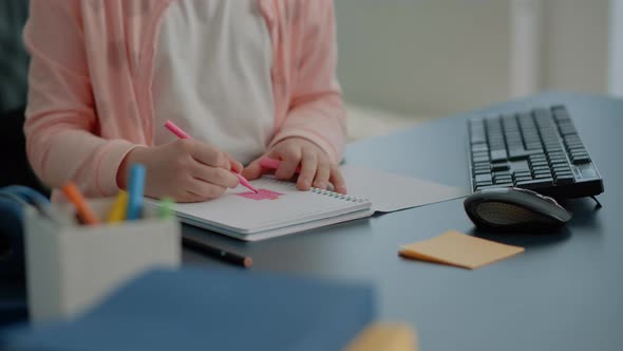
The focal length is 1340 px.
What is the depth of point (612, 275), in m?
1.09
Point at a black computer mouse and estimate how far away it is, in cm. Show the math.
Location: (514, 210)
Opposite edges: (464, 204), (570, 216)
Span in pixels = sqrt((570 - 464)^2 + (216 - 204)^2) = 107 px
Real span: about 9.6 cm
Distance from the camera = focal length * real span / span in pixels = 1340 * 9.6 / 107 = 120.2 cm
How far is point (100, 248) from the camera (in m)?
0.87
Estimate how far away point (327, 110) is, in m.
1.59
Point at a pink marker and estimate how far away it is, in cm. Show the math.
Location: (186, 135)
Opposite edges: (166, 122), (257, 191)
Span in pixels = sqrt((257 - 166)^2 + (191 - 122)^2) = 114 px
Real span: about 11.2 cm
Distance from the camera = focal length * real span / span in pixels = 1340 * 11.2 / 114 = 131.6 cm
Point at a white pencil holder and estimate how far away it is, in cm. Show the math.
Location: (91, 257)
Opposite edges: (26, 278), (180, 229)
Span in pixels = sqrt((180 - 26)^2 + (278 - 229)^2) = 162 px
Real span: about 10.4 cm
Distance from the camera = focal length * real span / span in pixels = 1340 * 10.4 / 162 = 86.0 cm
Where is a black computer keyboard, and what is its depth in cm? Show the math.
Location: (532, 154)
Opposite edges: (470, 141), (597, 169)
Span in pixels = sqrt((597 - 470)^2 + (169 - 141)^2) = 130 px
Real span: about 13.7 cm
Distance from the camera = focal length * real span / span in pixels = 1340 * 13.7 / 130 = 141.2 cm
